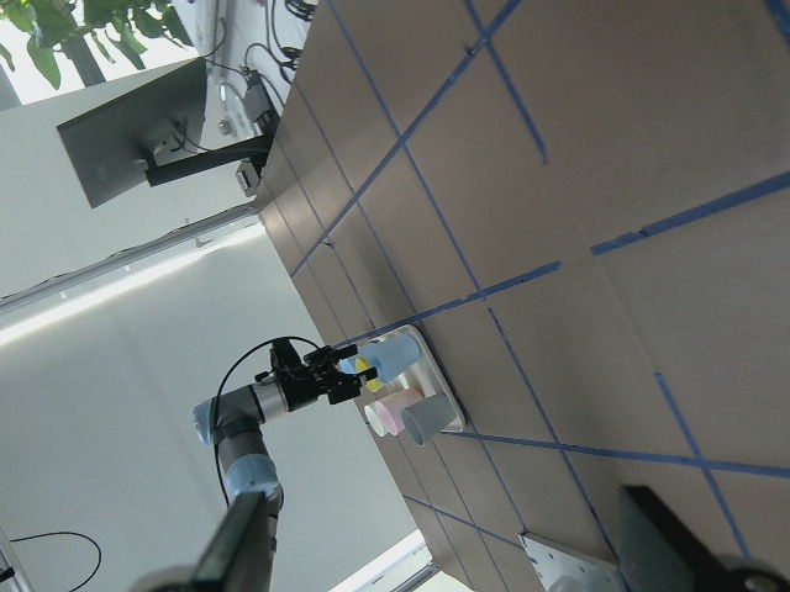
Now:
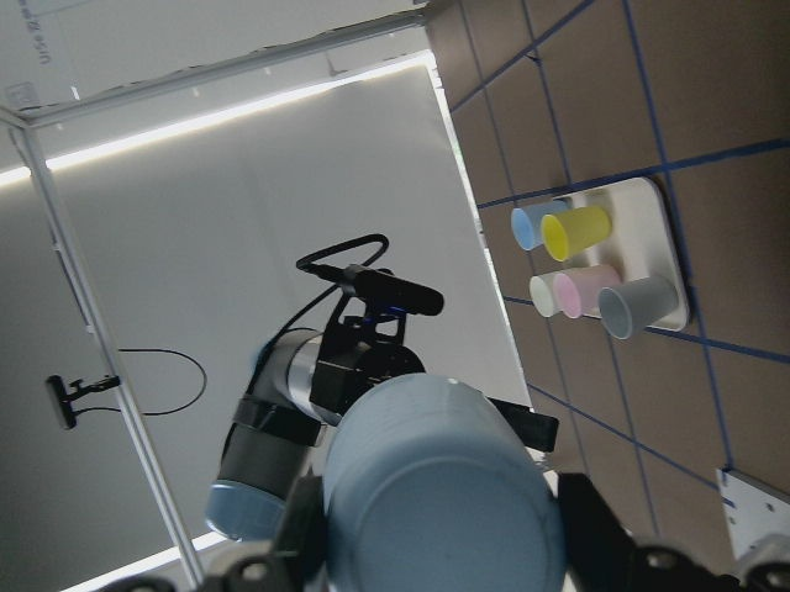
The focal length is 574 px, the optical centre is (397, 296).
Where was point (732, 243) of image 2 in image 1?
[465, 365]
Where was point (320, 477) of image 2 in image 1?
on the gripper
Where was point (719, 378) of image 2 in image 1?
[495, 462]
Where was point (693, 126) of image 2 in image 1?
[420, 289]
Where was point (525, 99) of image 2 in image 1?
[332, 270]
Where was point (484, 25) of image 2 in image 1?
[295, 219]
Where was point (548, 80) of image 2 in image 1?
[341, 259]
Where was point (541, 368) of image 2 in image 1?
[405, 477]
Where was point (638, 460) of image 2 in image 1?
[482, 541]
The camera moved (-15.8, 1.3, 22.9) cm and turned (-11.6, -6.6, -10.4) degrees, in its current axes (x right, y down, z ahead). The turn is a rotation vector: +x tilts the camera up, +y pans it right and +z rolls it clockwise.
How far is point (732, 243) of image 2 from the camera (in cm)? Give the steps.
In image 1: (465, 365)
Lens distortion: small
Without the rotation = (465, 365) rotated by (11.6, 6.6, 10.4) degrees = (529, 266)
Disparity in x = 529 - 732 = -203 px
Pixels from centre = 529 - 397 = 132 px
Depth = (focal length * move right - pixels from centre * move ahead) / disparity = (574 * (-15.8) - 132 * 22.9) / (-203) = (-9069.2 - 3022.8) / (-203) = -12092 / (-203) = 59.6 cm
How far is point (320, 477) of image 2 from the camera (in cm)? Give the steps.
In image 1: it moves with the camera, so can't triangulate
Depth: about 15.4 cm
